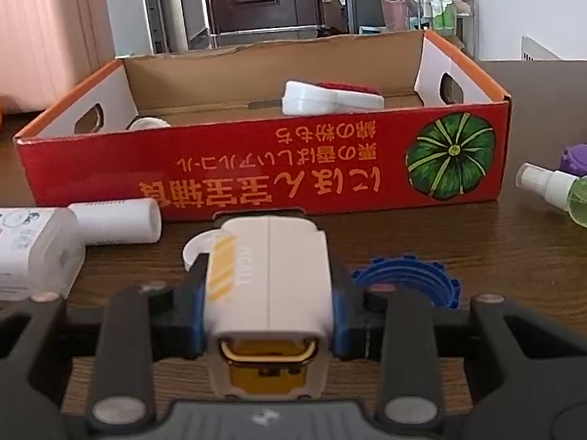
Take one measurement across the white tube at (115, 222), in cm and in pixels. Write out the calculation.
Real size ≈ 2.7 cm
Edge pixels: (114, 201), (117, 244)
Apparent size = √((117 − 114)² + (244 − 201)²) = 43 px
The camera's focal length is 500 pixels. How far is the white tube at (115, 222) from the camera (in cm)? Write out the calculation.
Depth = focal length × real size / apparent size = 500 × 2.7 / 43 = 31.4 cm
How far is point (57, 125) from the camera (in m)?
0.37
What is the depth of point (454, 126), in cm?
28.5
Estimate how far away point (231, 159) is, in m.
0.30
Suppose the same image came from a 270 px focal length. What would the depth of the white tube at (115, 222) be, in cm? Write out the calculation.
Depth = focal length × real size / apparent size = 270 × 2.7 / 43 = 17.0 cm
